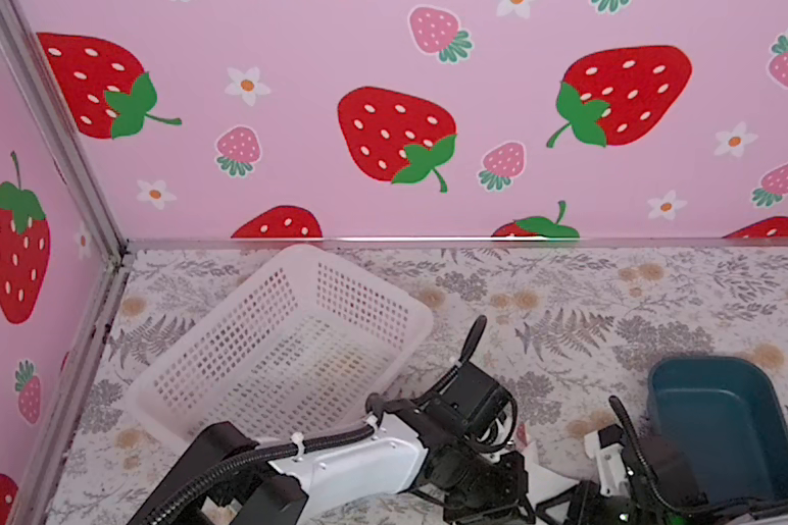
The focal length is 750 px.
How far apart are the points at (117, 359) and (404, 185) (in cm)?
50.7
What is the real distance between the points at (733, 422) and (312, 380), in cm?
58.8
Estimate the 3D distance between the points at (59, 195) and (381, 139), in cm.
49.6
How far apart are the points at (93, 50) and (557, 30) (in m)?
0.631
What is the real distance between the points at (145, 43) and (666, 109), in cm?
73.7
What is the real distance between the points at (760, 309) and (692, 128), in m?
0.301
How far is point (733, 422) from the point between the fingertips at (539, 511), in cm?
30.7
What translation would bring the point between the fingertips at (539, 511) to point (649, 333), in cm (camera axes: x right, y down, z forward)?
19.6, -21.7, 19.7
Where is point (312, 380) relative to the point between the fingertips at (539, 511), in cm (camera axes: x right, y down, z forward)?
-30.5, -15.2, 13.5
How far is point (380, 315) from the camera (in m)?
1.071
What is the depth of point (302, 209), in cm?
124.5
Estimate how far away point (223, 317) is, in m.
1.028
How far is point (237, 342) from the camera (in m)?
1.056
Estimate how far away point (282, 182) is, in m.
1.193
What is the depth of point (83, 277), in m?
1.228
